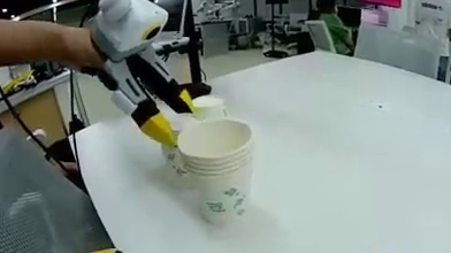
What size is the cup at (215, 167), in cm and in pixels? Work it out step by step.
True size ≈ 11.6 cm
Edges: (215, 120), (215, 223)
Size in the image = 223 − 120 = 103 px
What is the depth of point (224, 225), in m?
0.265
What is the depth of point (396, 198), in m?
0.274
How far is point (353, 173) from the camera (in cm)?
33.0
